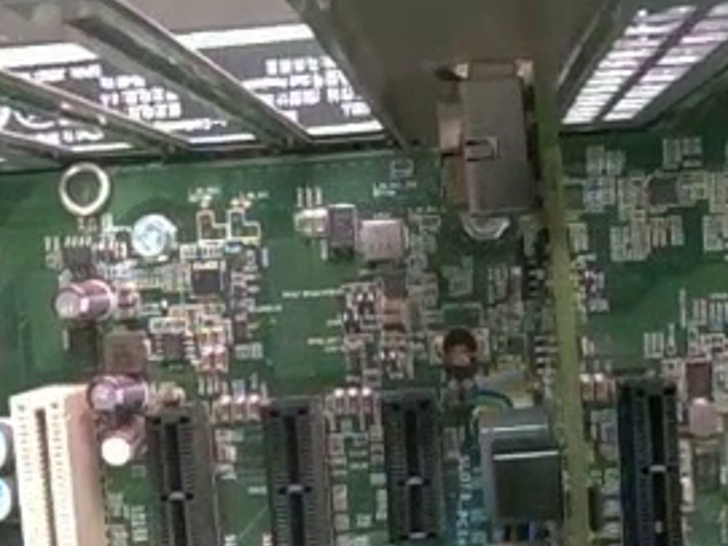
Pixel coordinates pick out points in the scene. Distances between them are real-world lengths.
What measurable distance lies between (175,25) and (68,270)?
0.338ft

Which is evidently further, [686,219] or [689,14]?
[686,219]

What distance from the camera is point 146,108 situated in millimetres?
143

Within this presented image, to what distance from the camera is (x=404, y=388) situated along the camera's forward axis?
0.608 feet

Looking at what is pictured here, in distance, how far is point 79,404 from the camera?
18.3 centimetres

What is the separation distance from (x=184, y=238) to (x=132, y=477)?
0.142 ft

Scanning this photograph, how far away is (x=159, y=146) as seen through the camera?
7.03 inches

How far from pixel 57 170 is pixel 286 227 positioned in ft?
0.136

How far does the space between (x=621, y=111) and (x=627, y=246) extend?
32 mm

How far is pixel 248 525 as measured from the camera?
18.8 centimetres

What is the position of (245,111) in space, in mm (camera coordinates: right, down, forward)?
(-16, -22, 149)

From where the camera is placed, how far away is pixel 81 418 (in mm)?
184

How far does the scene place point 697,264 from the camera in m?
0.180

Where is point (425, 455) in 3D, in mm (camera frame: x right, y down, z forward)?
(11, 31, 175)

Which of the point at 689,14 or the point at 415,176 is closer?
the point at 689,14

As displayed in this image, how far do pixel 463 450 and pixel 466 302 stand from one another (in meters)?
0.026

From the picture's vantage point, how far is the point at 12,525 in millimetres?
189

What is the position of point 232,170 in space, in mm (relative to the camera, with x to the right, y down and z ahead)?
(-22, -18, 188)

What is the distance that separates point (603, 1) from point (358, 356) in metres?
0.104

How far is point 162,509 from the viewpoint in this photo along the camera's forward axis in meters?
0.184
